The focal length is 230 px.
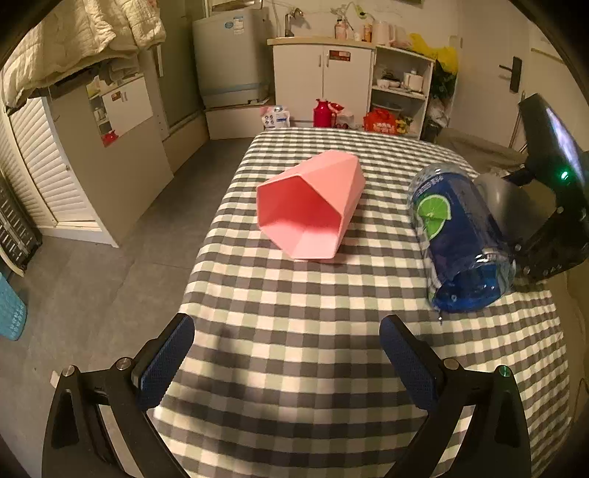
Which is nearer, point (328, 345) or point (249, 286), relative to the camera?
point (328, 345)

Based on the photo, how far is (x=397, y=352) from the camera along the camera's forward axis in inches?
3.31

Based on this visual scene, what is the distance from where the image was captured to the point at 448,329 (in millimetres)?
124

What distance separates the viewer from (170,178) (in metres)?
1.236

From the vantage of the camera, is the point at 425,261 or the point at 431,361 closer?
the point at 431,361

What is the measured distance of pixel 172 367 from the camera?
0.079m

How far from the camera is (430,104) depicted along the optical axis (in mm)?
1348

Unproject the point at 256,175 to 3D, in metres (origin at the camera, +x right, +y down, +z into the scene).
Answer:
(-0.035, -0.089, 0.251)

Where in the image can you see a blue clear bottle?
(457, 239)

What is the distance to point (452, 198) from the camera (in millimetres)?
123

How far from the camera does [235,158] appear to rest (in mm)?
1361

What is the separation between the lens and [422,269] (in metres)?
0.159

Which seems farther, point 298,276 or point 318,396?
point 298,276

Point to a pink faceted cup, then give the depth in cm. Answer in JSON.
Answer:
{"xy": [311, 205], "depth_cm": 17.3}

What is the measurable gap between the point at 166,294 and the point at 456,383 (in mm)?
839

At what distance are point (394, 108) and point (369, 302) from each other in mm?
1950

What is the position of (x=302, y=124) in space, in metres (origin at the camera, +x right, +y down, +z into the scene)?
(0.124, -0.974, 1.535)

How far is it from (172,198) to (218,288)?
1164 millimetres

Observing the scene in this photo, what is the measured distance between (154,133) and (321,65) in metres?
1.191

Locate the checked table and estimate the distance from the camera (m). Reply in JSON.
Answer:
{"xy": [294, 331], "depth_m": 0.134}
